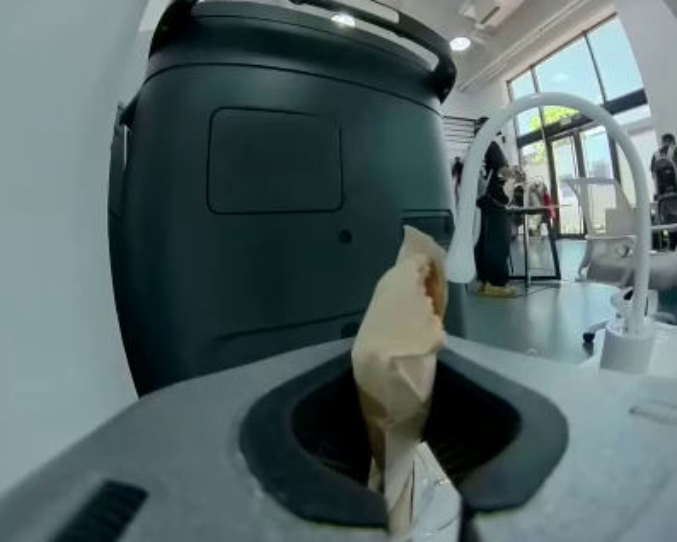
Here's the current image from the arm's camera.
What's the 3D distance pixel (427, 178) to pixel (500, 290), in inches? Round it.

approx. 84 in

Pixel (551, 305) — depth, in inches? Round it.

approx. 58 in

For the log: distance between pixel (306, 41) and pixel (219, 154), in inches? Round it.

approx. 8 in

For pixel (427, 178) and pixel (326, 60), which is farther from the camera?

pixel (427, 178)

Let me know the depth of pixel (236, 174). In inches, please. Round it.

approx. 11 in

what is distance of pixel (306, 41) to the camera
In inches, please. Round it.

approx. 10 in

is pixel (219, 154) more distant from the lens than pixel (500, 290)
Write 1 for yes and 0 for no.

0

